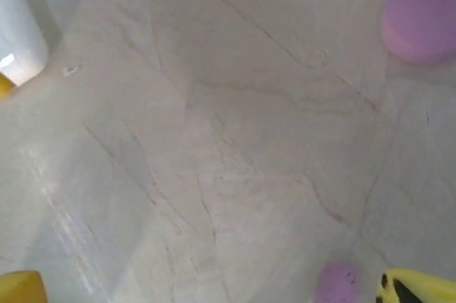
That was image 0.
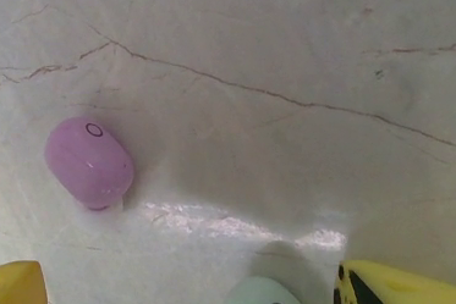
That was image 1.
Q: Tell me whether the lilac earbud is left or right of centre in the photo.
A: left
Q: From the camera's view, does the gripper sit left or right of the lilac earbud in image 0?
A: left
